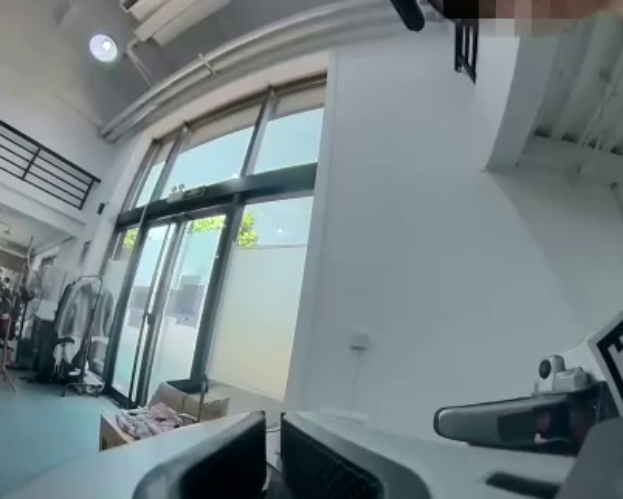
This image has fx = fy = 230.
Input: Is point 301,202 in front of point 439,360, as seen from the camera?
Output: No.
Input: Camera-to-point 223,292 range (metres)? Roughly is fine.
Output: About 2.0 m.
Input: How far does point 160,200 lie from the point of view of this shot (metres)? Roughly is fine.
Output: Close to 2.8 m.
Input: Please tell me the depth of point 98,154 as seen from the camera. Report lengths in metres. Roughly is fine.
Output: Depth: 3.5 m.
